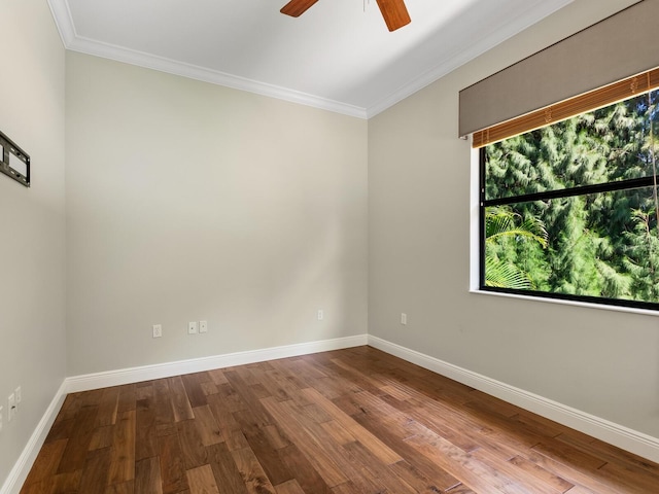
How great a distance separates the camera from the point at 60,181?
2.58 m

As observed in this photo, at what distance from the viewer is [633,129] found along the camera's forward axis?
2.04 meters

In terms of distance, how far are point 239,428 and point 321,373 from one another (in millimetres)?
1098

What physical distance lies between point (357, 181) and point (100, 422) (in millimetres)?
3266

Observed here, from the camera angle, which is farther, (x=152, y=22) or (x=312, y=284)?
(x=312, y=284)

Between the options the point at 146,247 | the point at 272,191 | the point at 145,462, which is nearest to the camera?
the point at 145,462

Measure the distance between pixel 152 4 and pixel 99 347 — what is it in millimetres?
2622

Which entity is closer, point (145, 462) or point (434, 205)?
point (145, 462)

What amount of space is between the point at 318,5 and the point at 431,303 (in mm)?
2561

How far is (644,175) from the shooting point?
1.99 metres

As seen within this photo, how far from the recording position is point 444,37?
271 centimetres

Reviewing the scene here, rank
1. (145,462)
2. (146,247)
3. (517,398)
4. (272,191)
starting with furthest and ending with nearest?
(272,191) > (146,247) > (517,398) > (145,462)

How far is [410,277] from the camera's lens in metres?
3.50

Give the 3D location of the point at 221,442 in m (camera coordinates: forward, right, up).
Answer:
(2.07, -0.65, -1.18)

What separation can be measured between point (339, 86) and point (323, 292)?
2203 mm

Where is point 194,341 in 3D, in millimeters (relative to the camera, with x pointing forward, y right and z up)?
(3199, -1258, -875)

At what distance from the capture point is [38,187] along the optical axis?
2.06 m

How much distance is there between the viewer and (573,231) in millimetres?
2324

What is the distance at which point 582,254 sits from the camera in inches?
89.8

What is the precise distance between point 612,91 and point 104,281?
150 inches

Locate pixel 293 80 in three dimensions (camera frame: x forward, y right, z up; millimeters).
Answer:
(3416, -352, 1649)

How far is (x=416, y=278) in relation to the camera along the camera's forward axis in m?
3.43
